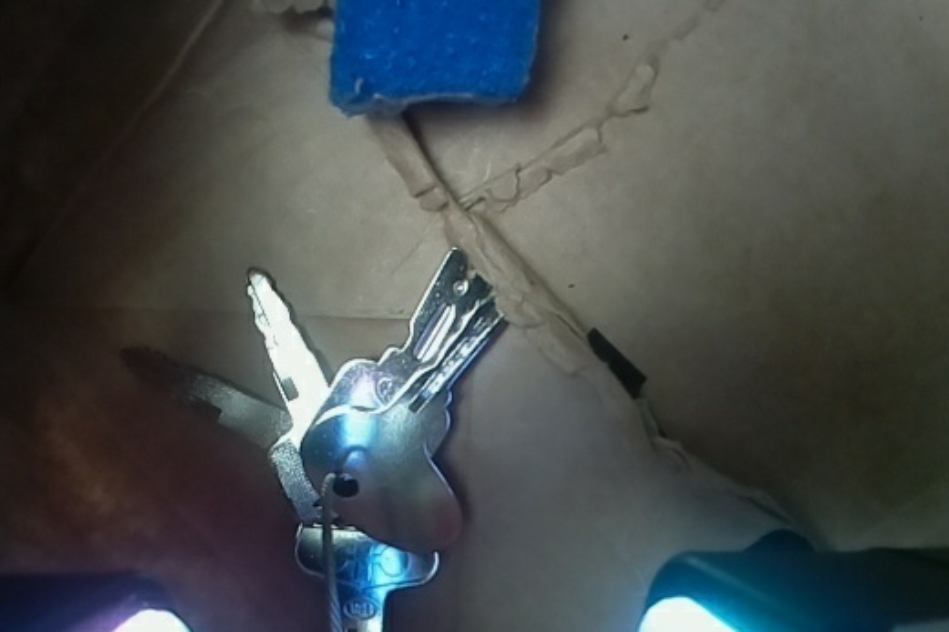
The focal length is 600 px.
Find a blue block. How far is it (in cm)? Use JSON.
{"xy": [439, 31], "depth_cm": 8.4}
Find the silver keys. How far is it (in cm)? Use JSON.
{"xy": [370, 476], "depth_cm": 11.7}
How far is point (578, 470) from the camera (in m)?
0.112
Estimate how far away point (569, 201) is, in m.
0.105
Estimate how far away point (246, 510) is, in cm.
12.7
